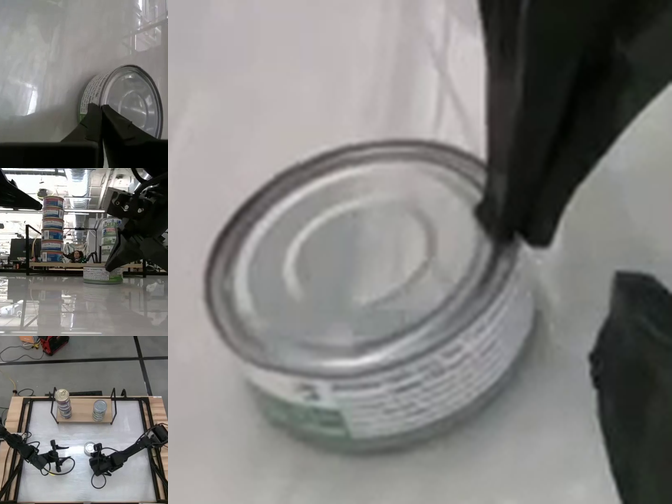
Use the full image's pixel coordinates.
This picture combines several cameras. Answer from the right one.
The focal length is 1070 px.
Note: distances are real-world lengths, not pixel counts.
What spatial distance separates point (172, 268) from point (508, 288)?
0.460 ft

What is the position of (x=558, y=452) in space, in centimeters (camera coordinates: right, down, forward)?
(3.5, 5.2, 29.7)

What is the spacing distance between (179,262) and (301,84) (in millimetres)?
112

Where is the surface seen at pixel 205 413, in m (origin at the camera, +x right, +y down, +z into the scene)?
(-0.067, 0.049, 0.329)

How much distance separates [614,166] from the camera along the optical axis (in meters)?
0.375

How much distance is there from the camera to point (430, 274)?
0.314m

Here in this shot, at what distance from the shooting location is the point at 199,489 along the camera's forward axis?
0.308 meters

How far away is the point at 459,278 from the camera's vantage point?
30.5cm

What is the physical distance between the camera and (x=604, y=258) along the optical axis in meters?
0.345

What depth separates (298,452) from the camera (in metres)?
0.311

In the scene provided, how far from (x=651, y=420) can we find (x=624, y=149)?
294 mm

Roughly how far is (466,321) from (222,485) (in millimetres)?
86

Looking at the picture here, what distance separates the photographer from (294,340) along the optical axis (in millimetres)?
312

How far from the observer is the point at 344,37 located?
1.564ft

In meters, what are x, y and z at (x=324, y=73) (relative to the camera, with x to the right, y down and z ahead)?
(-0.042, -0.077, 0.456)

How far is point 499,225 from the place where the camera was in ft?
0.958
